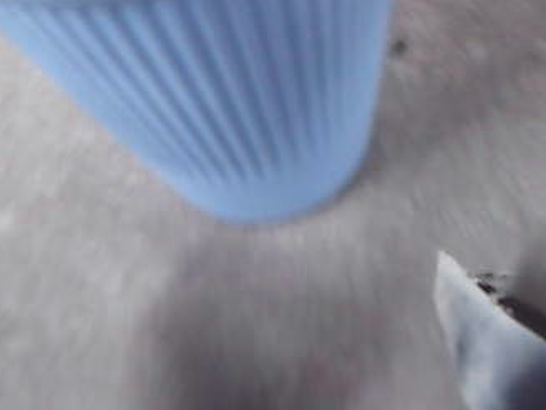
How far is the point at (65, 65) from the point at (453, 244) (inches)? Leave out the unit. 4.0
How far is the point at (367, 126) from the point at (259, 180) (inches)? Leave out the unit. 1.4
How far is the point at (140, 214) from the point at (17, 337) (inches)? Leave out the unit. 1.7
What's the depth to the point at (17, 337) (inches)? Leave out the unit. 7.2
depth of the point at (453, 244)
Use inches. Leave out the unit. 6.9
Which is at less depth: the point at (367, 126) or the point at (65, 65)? point at (65, 65)
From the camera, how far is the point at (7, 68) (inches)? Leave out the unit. 8.7
